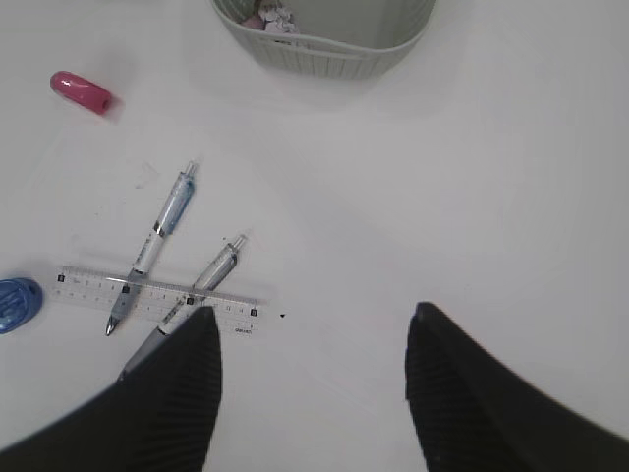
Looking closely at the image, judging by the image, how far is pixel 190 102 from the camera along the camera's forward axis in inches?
15.59

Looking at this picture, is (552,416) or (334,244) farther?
(334,244)

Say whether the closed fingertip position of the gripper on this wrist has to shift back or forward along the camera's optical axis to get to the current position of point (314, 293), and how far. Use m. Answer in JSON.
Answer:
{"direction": "forward", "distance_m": 0.267}

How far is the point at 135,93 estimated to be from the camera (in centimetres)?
39.6

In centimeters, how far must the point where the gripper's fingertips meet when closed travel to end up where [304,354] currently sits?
27.7

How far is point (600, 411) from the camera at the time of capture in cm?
38.4

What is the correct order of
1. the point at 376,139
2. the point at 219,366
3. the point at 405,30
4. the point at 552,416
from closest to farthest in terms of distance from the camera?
1. the point at 552,416
2. the point at 219,366
3. the point at 405,30
4. the point at 376,139

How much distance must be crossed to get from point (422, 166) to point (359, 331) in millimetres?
143

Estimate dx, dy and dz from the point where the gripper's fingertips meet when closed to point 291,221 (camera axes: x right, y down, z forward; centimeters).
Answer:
(-1.9, -2.2, 27.0)

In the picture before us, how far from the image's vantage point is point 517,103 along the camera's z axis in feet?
1.299

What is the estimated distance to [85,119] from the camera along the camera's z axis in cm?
39.5

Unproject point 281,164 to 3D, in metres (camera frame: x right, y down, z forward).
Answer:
(-0.028, -0.043, 0.393)

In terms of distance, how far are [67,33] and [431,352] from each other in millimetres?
416

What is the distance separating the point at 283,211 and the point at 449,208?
13.5 centimetres

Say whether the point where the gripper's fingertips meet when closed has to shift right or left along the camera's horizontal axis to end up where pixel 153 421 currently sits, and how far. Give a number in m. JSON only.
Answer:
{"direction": "left", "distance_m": 0.023}

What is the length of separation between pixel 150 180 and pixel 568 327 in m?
0.355

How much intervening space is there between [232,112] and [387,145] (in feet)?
0.426

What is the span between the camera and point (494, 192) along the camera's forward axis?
39.2cm

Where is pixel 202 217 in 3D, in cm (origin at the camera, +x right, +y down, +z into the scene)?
(-9.2, 0.0, 39.1)

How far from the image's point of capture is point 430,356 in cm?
10.0

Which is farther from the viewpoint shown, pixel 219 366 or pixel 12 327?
pixel 12 327

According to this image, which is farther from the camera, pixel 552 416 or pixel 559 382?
pixel 559 382

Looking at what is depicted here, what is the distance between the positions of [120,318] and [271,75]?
0.747ft

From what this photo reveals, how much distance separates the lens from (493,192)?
1.288ft

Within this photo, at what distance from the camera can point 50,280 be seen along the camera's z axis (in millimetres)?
387

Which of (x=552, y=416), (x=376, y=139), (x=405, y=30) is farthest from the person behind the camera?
(x=376, y=139)

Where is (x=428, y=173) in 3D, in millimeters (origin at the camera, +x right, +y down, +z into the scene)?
(91, -36, 393)
